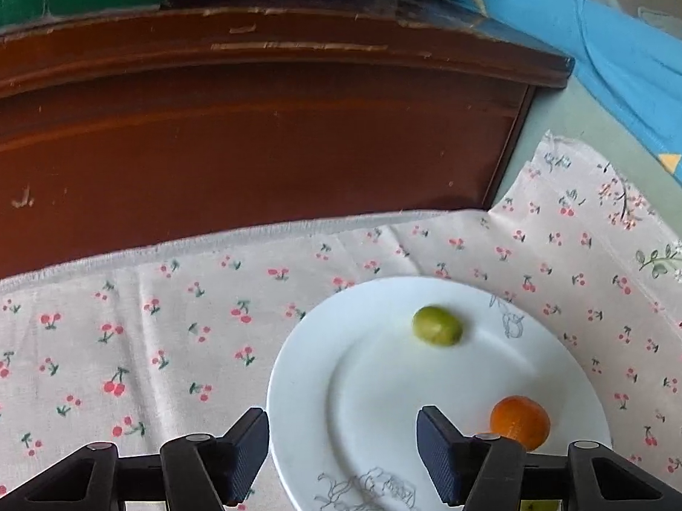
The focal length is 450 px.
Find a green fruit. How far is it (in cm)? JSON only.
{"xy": [433, 323], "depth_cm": 27.5}
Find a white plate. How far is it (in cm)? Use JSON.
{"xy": [352, 377], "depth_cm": 25.0}
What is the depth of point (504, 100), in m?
0.322
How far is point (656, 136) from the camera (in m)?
0.254
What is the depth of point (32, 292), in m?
0.243
